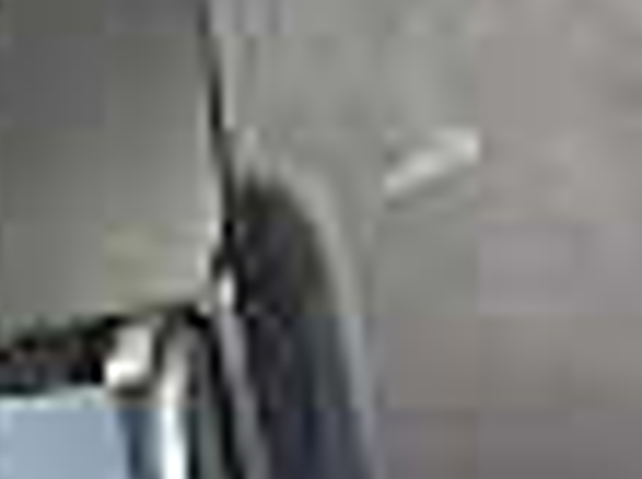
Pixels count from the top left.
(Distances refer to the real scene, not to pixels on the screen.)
Next, the distance between point (192, 356) and point (321, 321). Answer: ~6.0 centimetres
Next, the distance between point (612, 262) and point (145, 262). Answer: ~20.8 centimetres
Next, the distance between point (636, 227) and point (461, 321). Answer: ~7.0 centimetres
distance from camera to point (321, 321)? Answer: ~42.1 centimetres
distance from camera to point (612, 262)? Answer: ~40.6 centimetres
Quick one: depth of point (554, 52)? Answer: ~43.1 centimetres
Is distance camera to point (636, 227) smaller than 62 centimetres? Return a boolean. Answer: true
Find the depth of point (145, 262). Answer: ~49.5 centimetres
